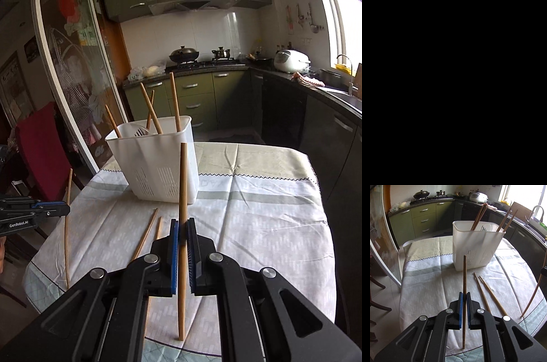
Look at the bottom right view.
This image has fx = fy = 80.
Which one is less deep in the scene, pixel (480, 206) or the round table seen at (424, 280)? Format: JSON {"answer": "round table seen at (424, 280)"}
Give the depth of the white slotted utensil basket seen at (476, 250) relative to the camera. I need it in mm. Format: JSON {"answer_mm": 222}
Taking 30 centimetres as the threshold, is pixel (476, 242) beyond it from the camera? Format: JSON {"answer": false}
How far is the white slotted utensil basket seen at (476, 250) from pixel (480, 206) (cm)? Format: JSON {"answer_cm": 110.4}
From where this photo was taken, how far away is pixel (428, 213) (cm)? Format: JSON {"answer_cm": 116.9}
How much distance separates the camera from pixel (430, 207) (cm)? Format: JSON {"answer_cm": 107.6}
